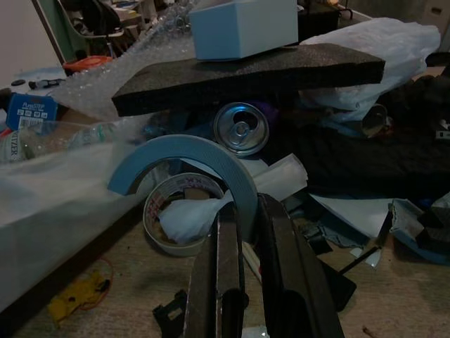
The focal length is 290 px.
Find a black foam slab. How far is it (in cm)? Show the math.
Position in the image: (246, 74)
Endpoints: (115, 93), (380, 58)
Apparent size = √((380 - 115)² + (93 - 58)²) = 267 px
True size ≈ 21.8 cm
Distance from the camera = focal length · true size / apparent size = 290 · 21.8 / 267 = 23.7 cm
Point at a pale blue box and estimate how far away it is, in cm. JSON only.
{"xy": [242, 27], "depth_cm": 25.5}
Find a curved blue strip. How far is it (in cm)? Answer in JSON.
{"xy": [184, 146], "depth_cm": 10.4}
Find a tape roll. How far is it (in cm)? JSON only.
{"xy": [173, 248], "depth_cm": 24.1}
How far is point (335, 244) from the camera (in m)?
0.248
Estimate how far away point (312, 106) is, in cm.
28.9
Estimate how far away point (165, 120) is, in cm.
30.6
